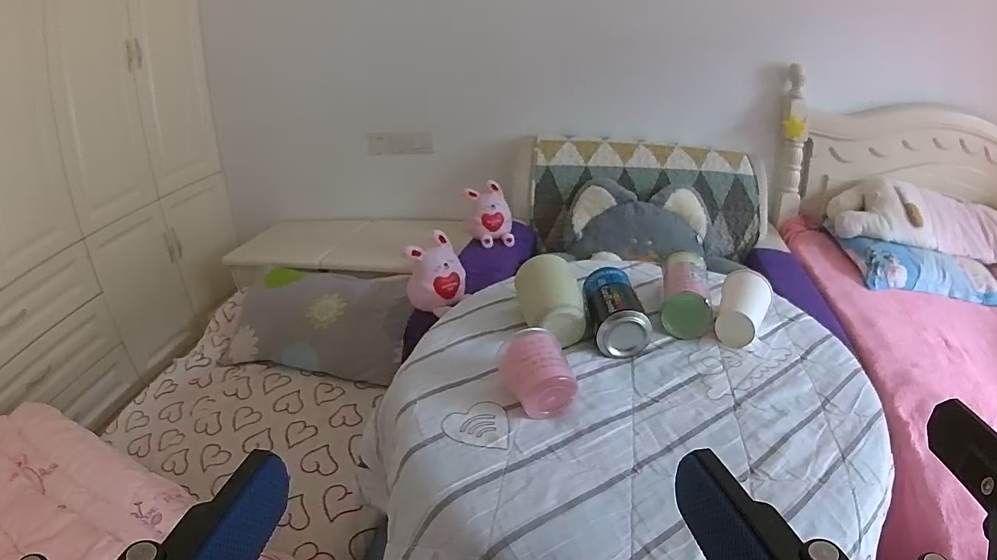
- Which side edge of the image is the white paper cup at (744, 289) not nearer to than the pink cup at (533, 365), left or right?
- left
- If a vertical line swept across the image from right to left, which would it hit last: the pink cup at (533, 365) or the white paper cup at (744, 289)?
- the pink cup
